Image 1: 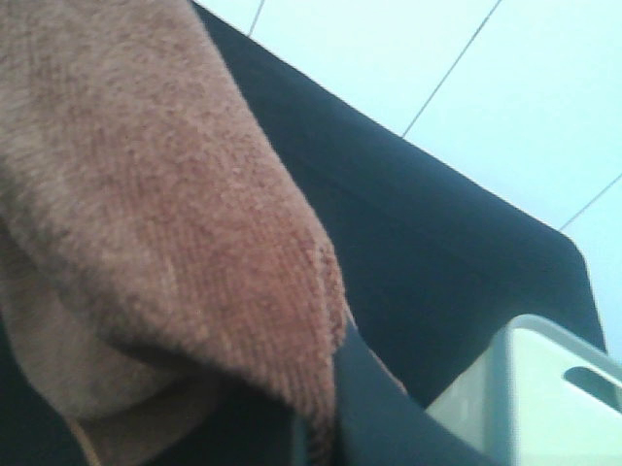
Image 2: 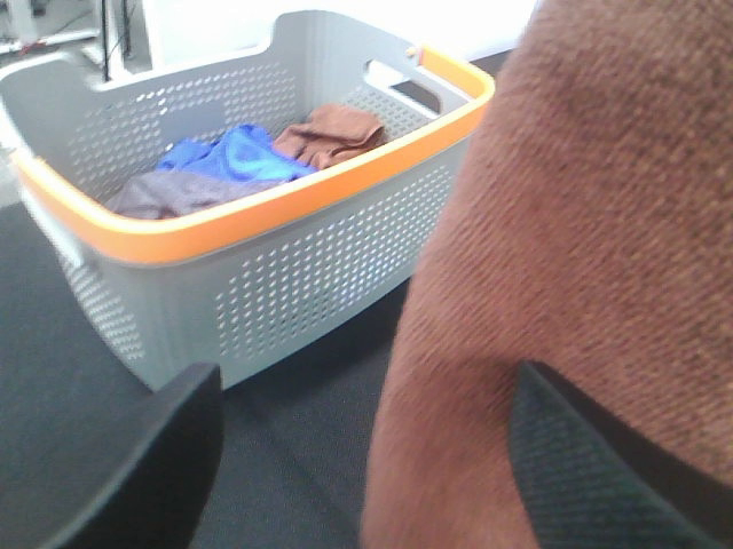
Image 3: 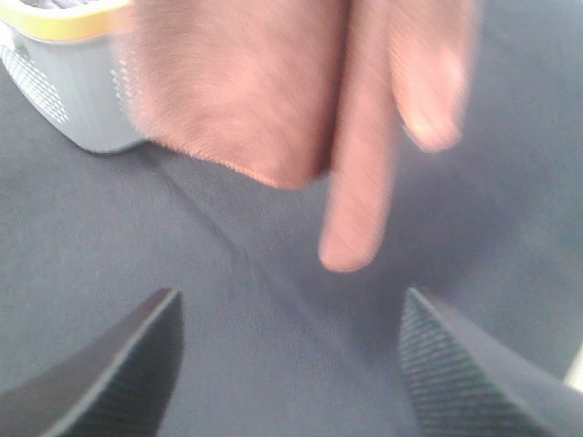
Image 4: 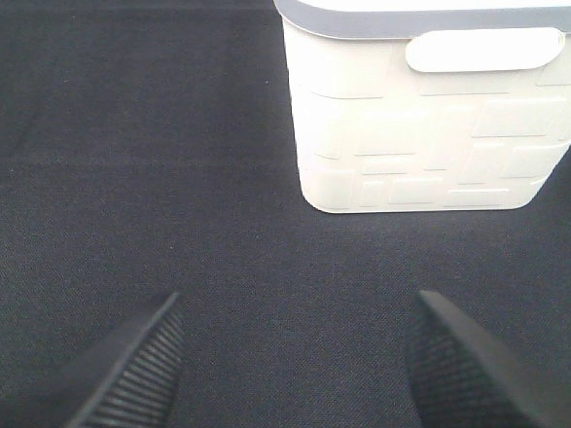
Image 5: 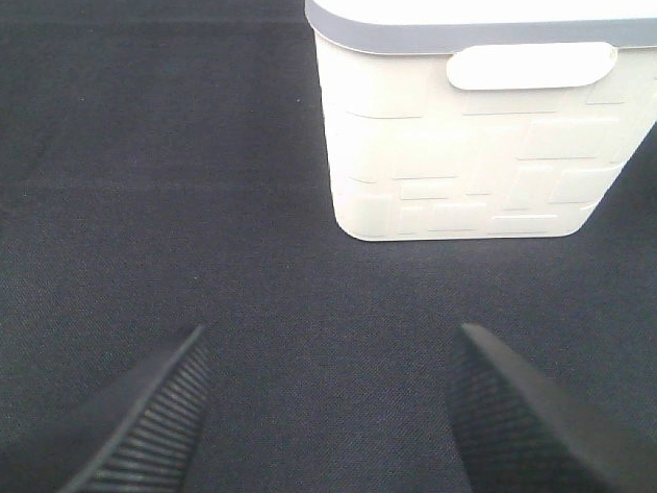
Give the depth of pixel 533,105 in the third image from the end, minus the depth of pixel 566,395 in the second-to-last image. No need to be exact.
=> 58 cm
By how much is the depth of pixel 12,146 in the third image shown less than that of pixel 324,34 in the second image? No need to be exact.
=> 13 cm
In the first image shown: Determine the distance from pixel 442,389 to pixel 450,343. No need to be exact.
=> 7 cm
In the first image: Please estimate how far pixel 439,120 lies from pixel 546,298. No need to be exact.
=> 29 cm
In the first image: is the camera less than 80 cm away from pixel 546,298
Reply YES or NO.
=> YES
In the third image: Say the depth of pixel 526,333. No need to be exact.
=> 45 cm
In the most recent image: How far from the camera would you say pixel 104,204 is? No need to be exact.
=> 43 cm
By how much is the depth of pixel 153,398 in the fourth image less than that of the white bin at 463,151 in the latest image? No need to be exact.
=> 23 cm
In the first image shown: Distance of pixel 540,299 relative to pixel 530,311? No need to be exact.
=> 3 cm
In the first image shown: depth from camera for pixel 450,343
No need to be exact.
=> 55 cm
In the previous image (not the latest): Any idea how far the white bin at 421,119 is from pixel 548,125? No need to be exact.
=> 9 cm
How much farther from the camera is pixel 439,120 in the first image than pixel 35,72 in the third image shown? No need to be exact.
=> 28 cm
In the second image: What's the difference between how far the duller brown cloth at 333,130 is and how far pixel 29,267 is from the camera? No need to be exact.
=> 10 cm
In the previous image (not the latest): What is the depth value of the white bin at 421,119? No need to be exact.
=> 32 cm
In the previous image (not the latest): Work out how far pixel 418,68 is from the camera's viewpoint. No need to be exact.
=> 28 cm
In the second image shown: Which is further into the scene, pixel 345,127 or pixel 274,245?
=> Pixel 345,127
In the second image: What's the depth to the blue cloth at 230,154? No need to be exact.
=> 57 cm
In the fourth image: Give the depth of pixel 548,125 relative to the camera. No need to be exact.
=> 33 cm
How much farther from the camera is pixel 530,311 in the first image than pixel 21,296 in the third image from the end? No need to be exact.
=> 23 cm
